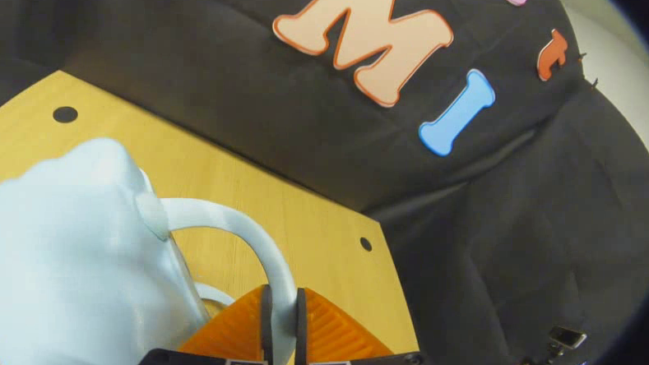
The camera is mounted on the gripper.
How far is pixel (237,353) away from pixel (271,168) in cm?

~56.5 centimetres.

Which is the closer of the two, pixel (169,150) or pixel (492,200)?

Pixel (169,150).

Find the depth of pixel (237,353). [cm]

~7.1 centimetres.

